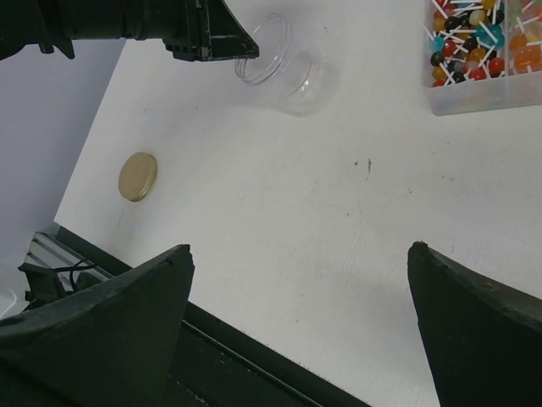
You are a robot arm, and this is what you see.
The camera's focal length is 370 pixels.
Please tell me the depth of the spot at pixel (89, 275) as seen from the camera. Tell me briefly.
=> Looks like 640 mm.
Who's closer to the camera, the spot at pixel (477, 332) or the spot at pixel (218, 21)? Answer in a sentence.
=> The spot at pixel (477, 332) is the nearer one.
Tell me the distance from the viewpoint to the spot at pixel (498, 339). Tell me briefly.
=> 75 mm from the camera.
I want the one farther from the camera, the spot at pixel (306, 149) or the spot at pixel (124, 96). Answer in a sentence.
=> The spot at pixel (124, 96) is the farther one.
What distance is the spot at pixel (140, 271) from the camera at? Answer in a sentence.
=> That's 111 mm.
